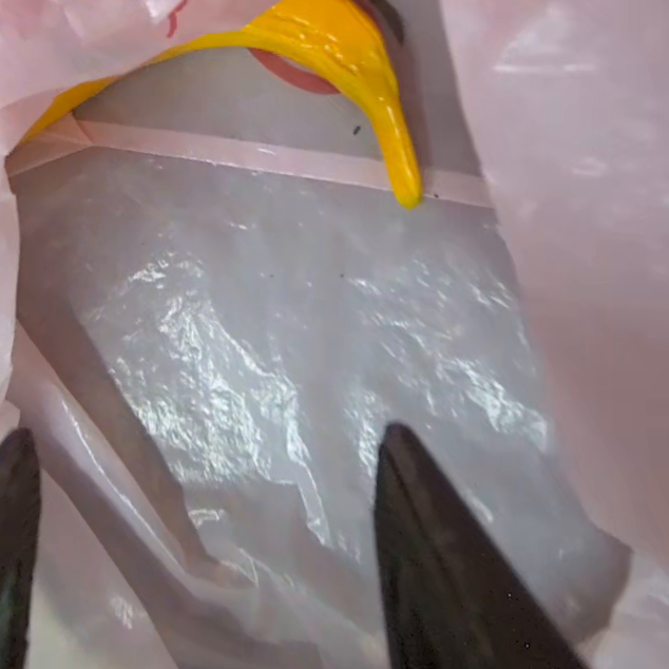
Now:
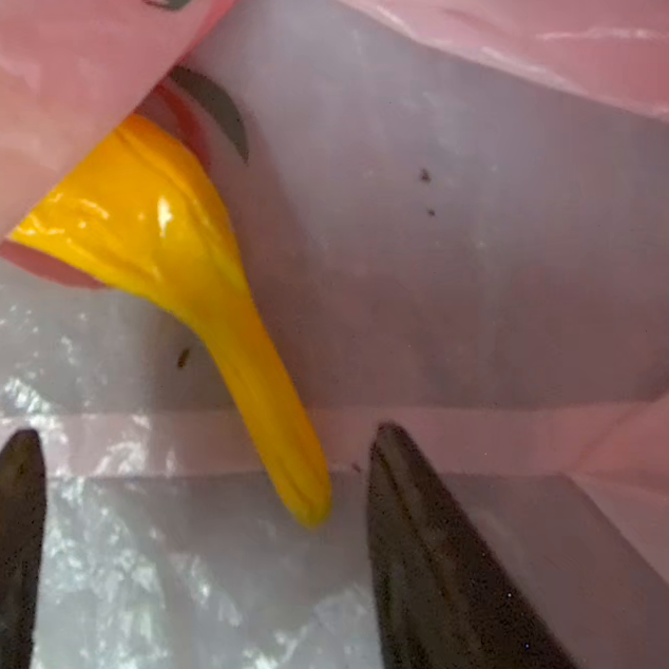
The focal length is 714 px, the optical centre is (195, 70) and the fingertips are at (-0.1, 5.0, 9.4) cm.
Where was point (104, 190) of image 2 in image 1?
[339, 31]
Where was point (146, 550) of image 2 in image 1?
[325, 214]
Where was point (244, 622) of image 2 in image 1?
[371, 254]
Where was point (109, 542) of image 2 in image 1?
[306, 207]
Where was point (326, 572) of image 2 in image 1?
[414, 235]
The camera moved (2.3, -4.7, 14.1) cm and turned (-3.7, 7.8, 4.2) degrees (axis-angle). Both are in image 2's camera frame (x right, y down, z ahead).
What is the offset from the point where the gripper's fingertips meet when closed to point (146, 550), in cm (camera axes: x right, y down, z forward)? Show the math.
Match in image 1: (325, 214)
Lens distortion: small
With the camera's turn undone = (325, 214) rotated by (3.7, -7.8, -4.2) degrees = (234, 159)
Disparity in y = 159 - 550 = -391 px
Pixels from centre = 159 - 70 = 89 px
Depth = (focal length · move down - pixels from centre · move ahead) / disparity = (714 · (-4.7) - 89 · 14.1) / (-391) = (-3355.8 - 1254.9) / (-391) = -4610.7 / (-391) = 11.8 cm
Right of the camera ≈ -0.8 cm
Down from the camera ≈ 7.4 cm
From the fingertips = (right, down, depth) - fingertips = (-0.8, 7.4, 11.8) - (-0.1, 5.0, 9.4) = (-0.7, 2.4, 2.4) cm
Between the fingers? no
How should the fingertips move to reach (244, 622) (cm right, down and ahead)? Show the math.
Match in image 1: (371, 254)
Lens distortion: small
With the camera's turn undone = (371, 254) rotated by (3.7, -7.8, -4.2) degrees = (280, 192)
Disparity in y = 192 - 622 = -430 px
Pixels from centre = 192 - 70 = 122 px
Depth = (focal length · move down - pixels from centre · move ahead) / disparity = (714 · (-4.7) - 122 · 14.1) / (-430) = (-3355.8 - 1720.2) / (-430) = -5076 / (-430) = 11.8 cm
Right of the camera ≈ 0.8 cm
Down from the camera ≈ 8.6 cm
From the fingertips = (right, down, depth) - fingertips = (0.8, 8.6, 11.8) - (-0.1, 5.0, 9.4) = (0.9, 3.6, 2.4) cm
Between the fingers? no
